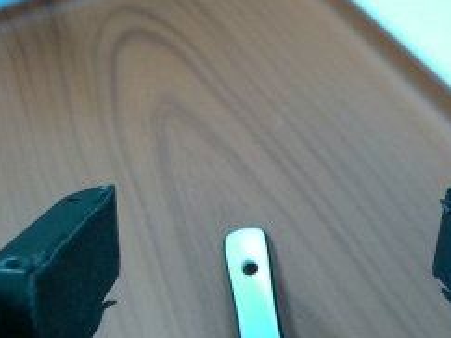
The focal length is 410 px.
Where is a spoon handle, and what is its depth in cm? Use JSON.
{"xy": [253, 324], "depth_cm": 14.3}
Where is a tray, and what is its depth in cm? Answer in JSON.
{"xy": [216, 93], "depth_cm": 21.2}
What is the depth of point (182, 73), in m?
0.223
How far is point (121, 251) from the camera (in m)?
0.170
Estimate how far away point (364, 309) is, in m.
0.147
